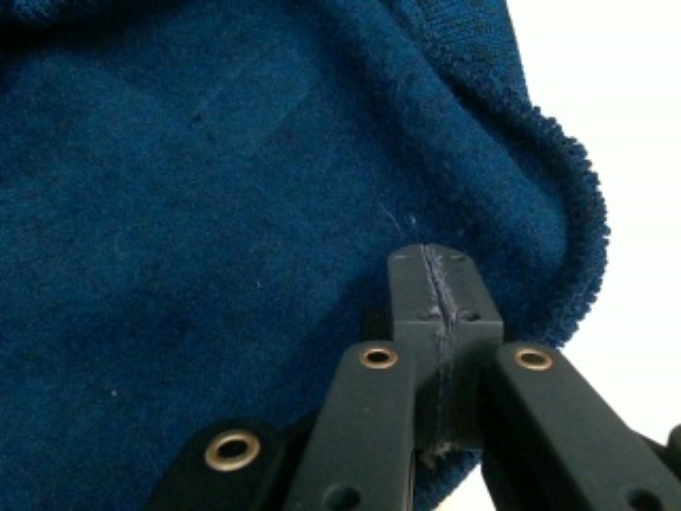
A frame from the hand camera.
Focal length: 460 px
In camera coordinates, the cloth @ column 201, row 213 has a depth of 12 centimeters.
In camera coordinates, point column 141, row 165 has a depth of 12 centimeters.
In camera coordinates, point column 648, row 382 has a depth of 11 centimeters.
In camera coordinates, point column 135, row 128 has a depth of 12 centimeters.
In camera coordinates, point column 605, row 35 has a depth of 15 centimeters.
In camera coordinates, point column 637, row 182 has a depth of 13 centimeters.
